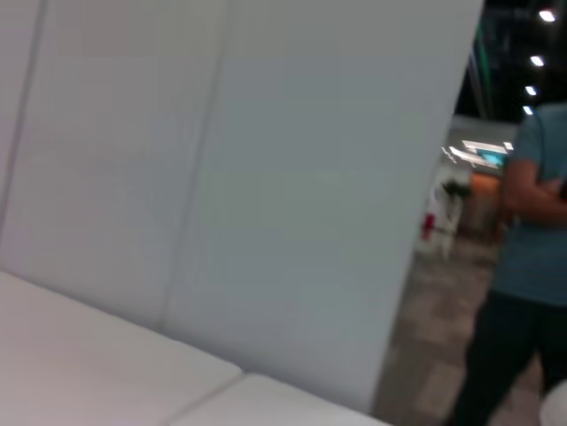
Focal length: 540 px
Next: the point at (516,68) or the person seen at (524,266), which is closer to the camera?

person seen at (524,266)

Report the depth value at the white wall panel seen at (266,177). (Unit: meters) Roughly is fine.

0.9

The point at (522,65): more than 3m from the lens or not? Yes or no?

Yes.

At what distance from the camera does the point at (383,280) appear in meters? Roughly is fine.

0.8

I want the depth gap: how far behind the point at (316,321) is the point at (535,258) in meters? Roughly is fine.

0.6

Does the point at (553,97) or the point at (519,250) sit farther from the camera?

point at (553,97)

